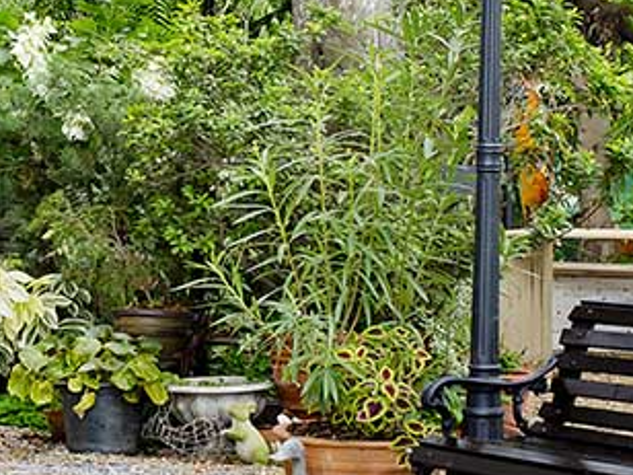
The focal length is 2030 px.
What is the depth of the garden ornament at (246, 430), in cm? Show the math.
Edges: (236, 404), (262, 464)
Real size ≈ 25.9 cm
Size in the image = sqrt((262 - 236)^2 + (464 - 404)^2) = 65 px
Distance from the camera = focal length * real size / size in the image = 2030 * 25.9 / 65 = 808.9 cm
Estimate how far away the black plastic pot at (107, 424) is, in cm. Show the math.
Edges: (62, 418), (143, 418)
Real size ≈ 32.8 cm
Size in the image = 143 - 62 = 81 px
Distance from the camera = focal length * real size / size in the image = 2030 * 32.8 / 81 = 822.0 cm
